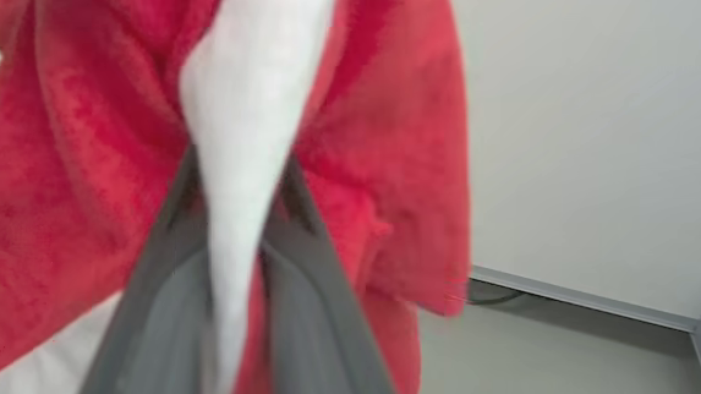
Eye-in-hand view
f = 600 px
how far away is the point at (537,307) from the point at (564,344)
Options: 2.3 in | 9.1 in | 4.6 in
2.3 in
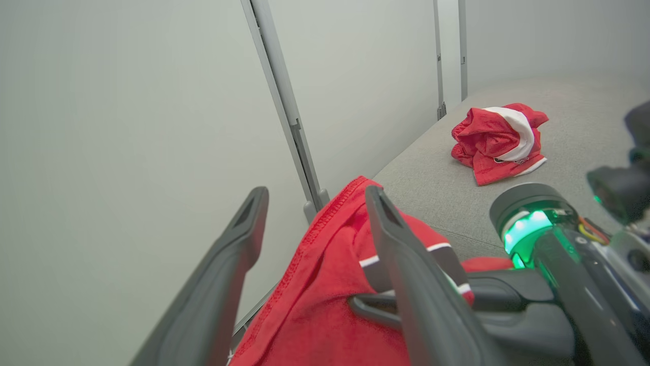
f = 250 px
how far away is the point at (219,192) from the point at (56,151)
Options: 11.5 in | 21.2 in
11.5 in
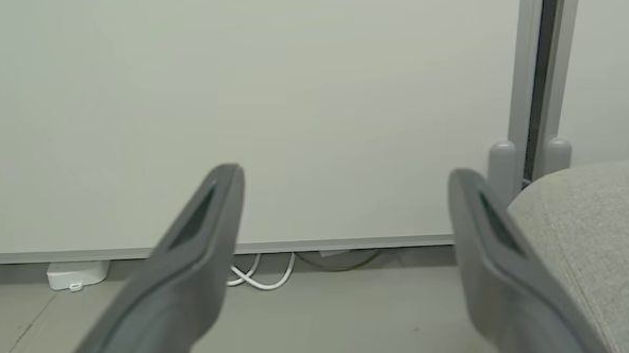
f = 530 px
how far away is the point at (169,127) from the point at (301,70)
Options: 3.0 in | 8.3 in | 5.0 in
8.3 in
